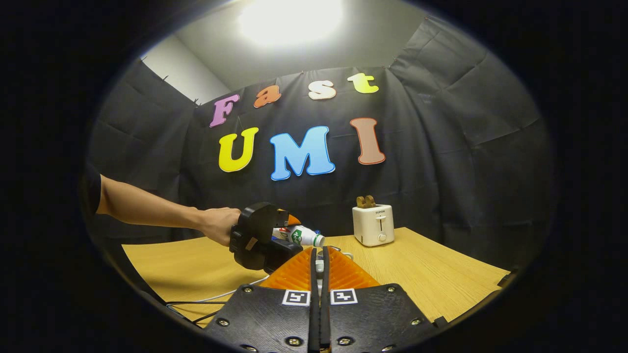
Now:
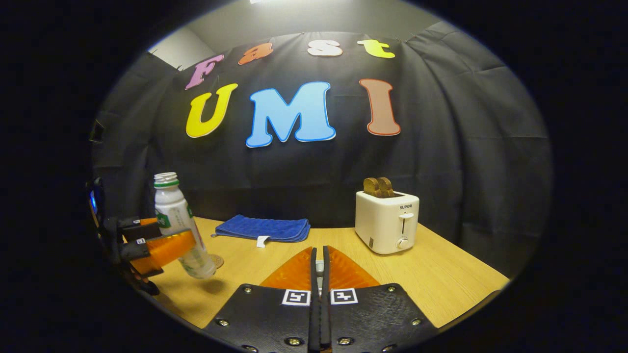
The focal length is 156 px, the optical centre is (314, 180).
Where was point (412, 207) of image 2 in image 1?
[385, 212]
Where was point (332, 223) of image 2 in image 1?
[338, 232]
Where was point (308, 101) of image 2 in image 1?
[314, 144]
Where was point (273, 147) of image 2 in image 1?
[291, 179]
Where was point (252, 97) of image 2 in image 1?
[271, 140]
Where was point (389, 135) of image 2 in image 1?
[376, 163]
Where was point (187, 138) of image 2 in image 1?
[221, 171]
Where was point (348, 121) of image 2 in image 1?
[344, 155]
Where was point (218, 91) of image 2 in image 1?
[242, 133]
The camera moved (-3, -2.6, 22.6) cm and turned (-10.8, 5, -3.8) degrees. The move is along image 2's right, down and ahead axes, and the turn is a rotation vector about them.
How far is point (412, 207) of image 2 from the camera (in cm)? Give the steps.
In image 1: (385, 212)
Lens distortion: too large to triangulate
Depth by eye ≈ 30.9 cm
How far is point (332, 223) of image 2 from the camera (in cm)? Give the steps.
In image 1: (338, 232)
Lens distortion: too large to triangulate
Depth by eye ≈ 59.3 cm
